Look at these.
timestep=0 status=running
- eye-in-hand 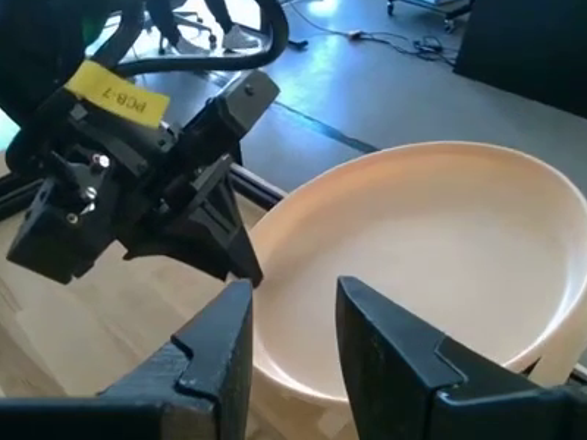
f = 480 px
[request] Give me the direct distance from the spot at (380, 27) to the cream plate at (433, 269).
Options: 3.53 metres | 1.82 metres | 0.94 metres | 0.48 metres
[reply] 3.53 metres
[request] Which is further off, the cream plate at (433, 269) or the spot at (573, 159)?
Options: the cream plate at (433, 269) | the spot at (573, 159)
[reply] the spot at (573, 159)
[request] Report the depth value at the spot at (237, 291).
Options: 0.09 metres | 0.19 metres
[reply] 0.09 metres
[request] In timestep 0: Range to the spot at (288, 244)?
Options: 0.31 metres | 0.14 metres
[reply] 0.31 metres
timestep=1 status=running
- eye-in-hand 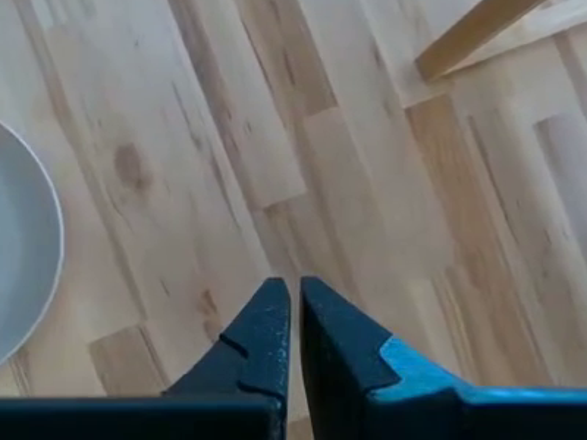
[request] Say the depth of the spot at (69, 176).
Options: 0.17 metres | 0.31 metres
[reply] 0.31 metres
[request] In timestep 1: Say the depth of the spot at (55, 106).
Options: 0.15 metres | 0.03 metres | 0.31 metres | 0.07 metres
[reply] 0.31 metres
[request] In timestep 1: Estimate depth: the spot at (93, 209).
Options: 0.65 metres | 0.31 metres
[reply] 0.31 metres
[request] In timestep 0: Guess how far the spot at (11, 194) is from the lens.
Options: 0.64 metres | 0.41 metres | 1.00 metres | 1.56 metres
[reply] 0.64 metres
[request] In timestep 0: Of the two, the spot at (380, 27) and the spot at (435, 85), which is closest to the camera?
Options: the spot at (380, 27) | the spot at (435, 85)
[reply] the spot at (435, 85)
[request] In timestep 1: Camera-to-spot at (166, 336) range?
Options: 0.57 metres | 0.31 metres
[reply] 0.31 metres
